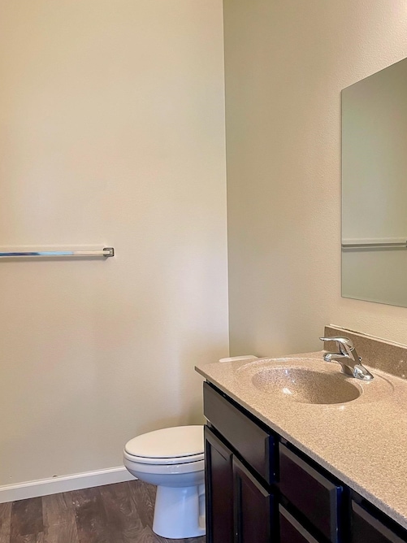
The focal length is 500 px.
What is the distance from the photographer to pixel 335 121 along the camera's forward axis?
183 cm

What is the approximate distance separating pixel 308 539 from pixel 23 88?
2.35 m

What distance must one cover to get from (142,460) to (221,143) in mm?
1741

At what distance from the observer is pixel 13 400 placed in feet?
8.44

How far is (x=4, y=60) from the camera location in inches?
97.8

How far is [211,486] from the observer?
1.74 m

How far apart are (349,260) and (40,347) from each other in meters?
1.66

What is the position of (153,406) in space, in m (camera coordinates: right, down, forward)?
(-0.28, 0.76, 2.81)

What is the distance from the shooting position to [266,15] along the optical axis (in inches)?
90.8

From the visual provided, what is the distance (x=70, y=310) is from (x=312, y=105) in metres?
1.57

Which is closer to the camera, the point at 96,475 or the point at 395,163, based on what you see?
the point at 395,163

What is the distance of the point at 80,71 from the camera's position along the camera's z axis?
2595 mm

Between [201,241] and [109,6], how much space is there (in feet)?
4.28

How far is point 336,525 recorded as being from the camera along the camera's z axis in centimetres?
97

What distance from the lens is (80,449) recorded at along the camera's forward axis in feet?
8.82

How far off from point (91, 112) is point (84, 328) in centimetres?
113

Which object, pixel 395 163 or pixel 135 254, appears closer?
pixel 395 163

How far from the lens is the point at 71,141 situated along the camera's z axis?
2.60 meters

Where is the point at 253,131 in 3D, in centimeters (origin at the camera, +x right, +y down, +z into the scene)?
(25, -70, 249)

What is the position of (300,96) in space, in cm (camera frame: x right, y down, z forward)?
(40, -72, 204)
